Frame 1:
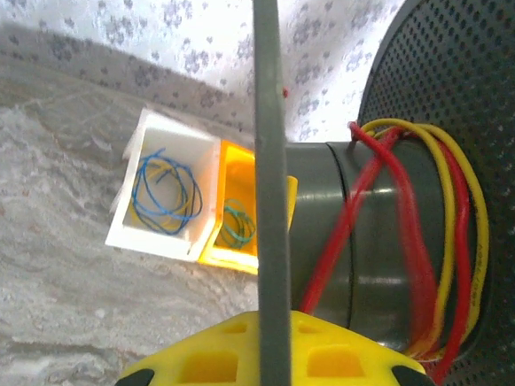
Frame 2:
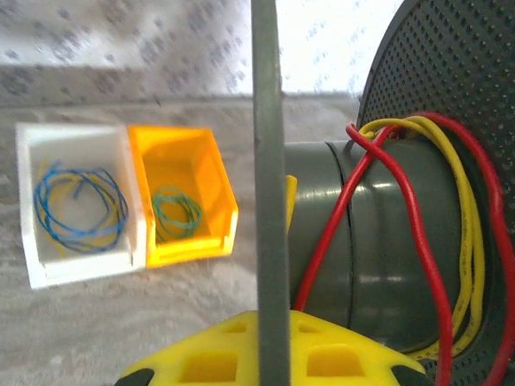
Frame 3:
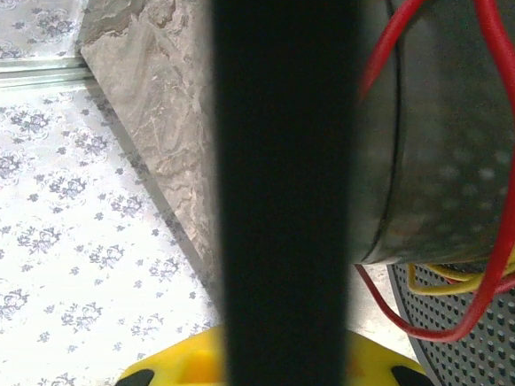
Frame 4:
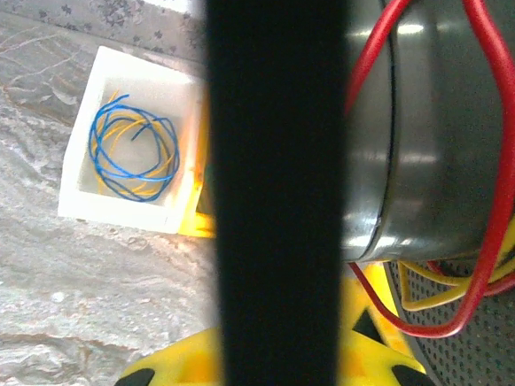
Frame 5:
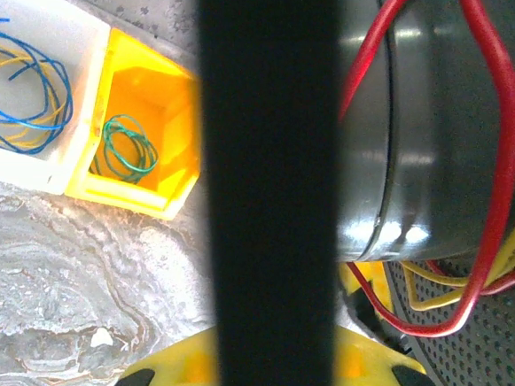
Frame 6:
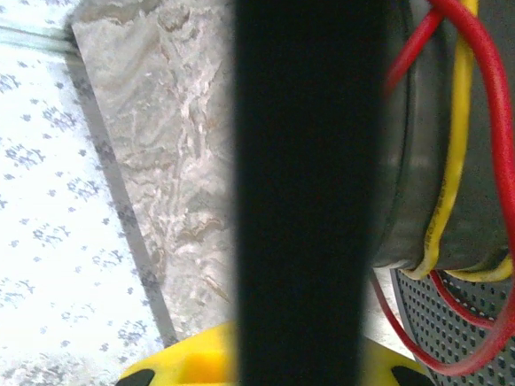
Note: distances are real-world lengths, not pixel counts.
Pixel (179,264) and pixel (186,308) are 64 millimeters apart.
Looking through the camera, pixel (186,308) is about 494 millimeters away.
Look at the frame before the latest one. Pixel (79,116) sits 326 millimeters from the camera.
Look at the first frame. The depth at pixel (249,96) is 629 millimeters.
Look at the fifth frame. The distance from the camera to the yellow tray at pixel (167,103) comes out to 472 millimeters.
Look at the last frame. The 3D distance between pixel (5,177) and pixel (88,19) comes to 254 millimeters.
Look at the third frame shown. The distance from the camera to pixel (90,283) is 473 millimeters.
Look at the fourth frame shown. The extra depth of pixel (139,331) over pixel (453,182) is 295 millimeters.
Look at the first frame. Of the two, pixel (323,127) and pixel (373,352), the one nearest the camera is pixel (373,352).
